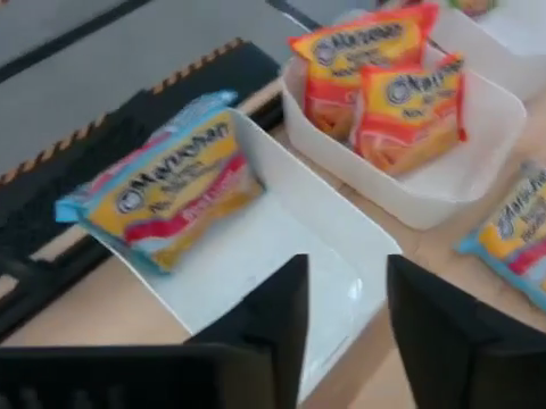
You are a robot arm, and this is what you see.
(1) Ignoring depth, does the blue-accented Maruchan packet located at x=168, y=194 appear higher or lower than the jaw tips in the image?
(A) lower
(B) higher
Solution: (B) higher
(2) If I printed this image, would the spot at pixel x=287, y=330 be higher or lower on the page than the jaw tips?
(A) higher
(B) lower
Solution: (B) lower
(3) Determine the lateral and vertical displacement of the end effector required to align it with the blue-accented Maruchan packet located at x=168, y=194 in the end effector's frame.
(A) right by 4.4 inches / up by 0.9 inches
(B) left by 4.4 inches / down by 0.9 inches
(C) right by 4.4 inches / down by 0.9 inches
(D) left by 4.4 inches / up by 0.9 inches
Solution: (B) left by 4.4 inches / down by 0.9 inches
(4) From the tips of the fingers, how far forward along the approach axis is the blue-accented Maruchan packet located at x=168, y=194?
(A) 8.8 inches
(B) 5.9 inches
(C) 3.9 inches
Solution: (B) 5.9 inches
